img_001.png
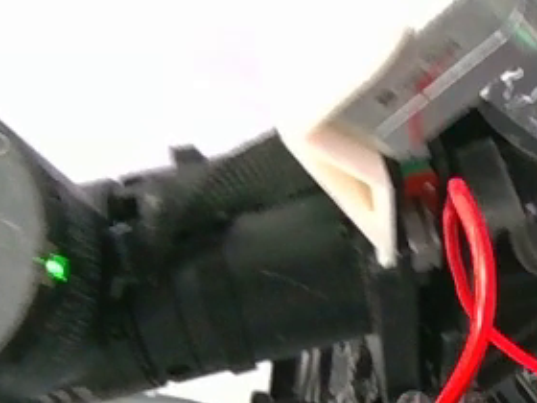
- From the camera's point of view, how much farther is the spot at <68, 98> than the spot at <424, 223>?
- 55.1 centimeters.
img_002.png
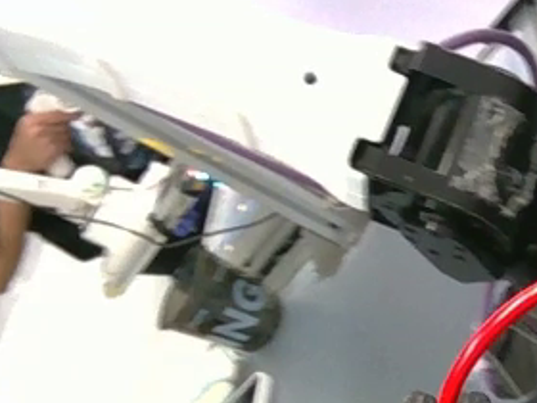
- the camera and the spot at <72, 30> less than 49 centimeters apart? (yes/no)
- Yes.
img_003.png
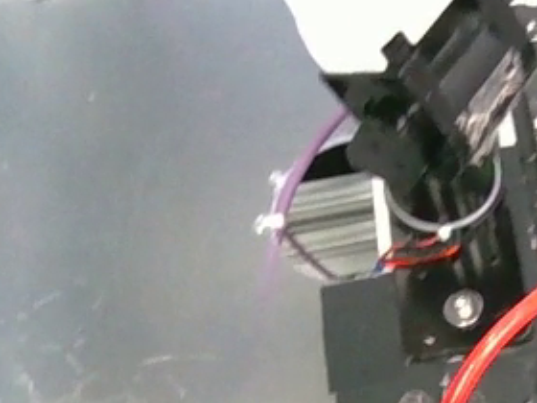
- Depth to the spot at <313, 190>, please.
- 51.2 centimeters.
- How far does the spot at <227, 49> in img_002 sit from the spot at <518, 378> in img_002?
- 23.0 centimeters.
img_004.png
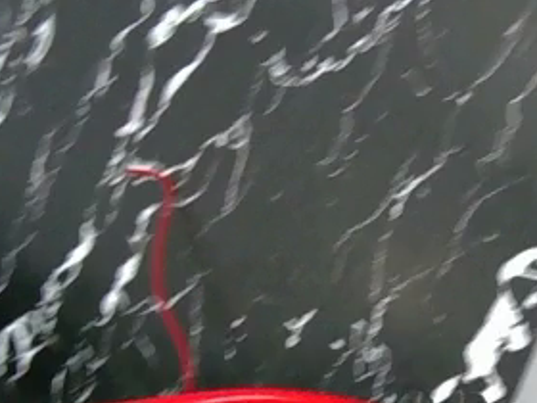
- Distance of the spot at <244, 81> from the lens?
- 37.1 centimeters.
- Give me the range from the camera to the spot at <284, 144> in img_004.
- 34.9 centimeters.
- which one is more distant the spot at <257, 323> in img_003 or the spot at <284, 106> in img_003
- The spot at <284, 106> in img_003.
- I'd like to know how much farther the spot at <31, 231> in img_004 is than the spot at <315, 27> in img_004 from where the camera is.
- 9.5 centimeters.
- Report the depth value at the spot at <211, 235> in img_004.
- 36.6 centimeters.
